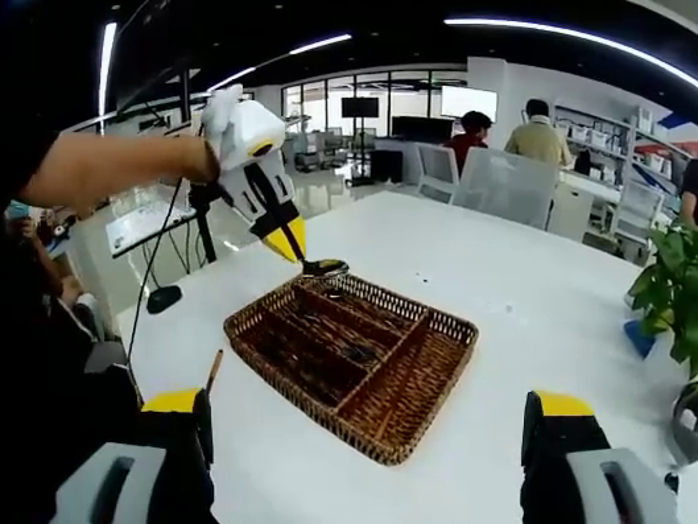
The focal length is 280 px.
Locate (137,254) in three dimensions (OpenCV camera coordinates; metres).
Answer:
(-2.571, -0.118, 2.672)

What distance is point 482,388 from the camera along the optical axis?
0.361 meters

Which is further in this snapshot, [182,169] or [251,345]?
[251,345]

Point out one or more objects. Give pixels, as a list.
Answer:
- basket (351,359)

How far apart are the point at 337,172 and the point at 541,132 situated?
4.685 m

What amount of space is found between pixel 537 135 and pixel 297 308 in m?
2.017

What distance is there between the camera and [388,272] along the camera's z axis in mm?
686

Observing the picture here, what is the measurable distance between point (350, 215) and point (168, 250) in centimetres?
273.1

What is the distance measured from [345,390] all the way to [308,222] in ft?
2.253

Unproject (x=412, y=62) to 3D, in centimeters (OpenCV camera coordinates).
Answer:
(130.4, -434.6, 480.2)

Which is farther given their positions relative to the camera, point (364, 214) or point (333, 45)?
point (333, 45)

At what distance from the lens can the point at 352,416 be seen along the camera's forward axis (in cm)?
32.8

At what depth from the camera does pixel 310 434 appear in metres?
0.309

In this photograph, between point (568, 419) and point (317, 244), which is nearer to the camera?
point (568, 419)

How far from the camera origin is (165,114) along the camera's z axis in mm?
5110

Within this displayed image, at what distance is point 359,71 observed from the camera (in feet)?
17.574

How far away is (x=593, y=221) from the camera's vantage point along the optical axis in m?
2.215

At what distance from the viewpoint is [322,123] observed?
6038 millimetres
